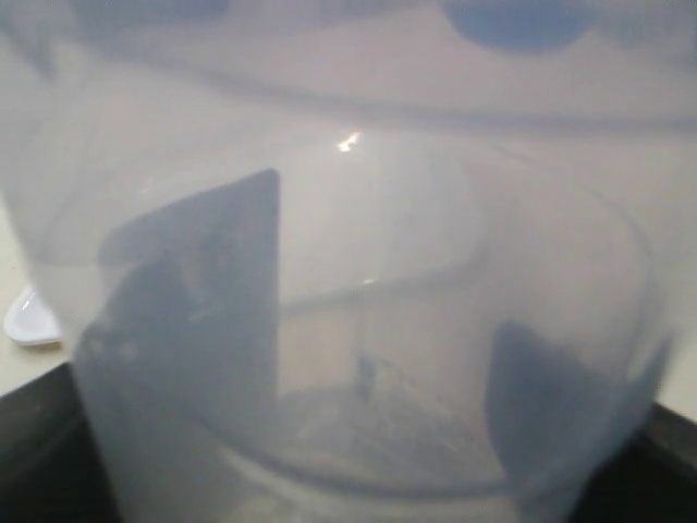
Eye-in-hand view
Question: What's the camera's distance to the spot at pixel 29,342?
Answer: Approx. 27.7 cm

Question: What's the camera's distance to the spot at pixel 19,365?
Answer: Approx. 27.2 cm

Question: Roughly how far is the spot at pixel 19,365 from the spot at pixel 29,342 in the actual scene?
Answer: Approx. 1.2 cm

